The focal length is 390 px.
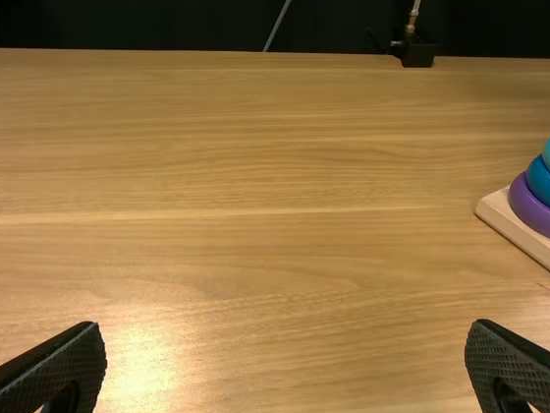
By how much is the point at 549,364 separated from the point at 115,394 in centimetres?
20.4

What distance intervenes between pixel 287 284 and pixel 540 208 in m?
0.192

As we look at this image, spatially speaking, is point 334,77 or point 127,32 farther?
point 127,32

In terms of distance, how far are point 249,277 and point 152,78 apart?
1.132 ft

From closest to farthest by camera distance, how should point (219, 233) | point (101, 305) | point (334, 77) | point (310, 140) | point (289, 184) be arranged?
point (101, 305), point (219, 233), point (289, 184), point (310, 140), point (334, 77)

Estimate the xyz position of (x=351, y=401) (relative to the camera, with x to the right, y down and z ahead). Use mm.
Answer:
(41, 105, 204)

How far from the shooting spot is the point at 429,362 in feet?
0.729

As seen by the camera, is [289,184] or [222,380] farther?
[289,184]

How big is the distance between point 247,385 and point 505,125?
41.9 centimetres

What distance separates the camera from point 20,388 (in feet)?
0.202

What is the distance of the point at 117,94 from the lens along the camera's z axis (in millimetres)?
457

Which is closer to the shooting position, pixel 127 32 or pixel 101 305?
pixel 101 305

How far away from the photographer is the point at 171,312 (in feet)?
0.792

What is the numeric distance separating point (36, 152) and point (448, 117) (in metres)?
0.444

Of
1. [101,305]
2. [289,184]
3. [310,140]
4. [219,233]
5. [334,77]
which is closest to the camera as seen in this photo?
[101,305]

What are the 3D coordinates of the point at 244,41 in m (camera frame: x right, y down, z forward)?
(-0.050, -0.266, 0.623)

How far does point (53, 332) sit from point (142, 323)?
52mm

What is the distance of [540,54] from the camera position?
706 mm

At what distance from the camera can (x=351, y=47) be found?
64.3cm

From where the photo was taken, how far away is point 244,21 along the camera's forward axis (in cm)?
60.5

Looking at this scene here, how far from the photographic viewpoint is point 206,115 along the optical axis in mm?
428

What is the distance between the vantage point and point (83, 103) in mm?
436

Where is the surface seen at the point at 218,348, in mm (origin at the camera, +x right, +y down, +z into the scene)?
(-33, 83, 224)
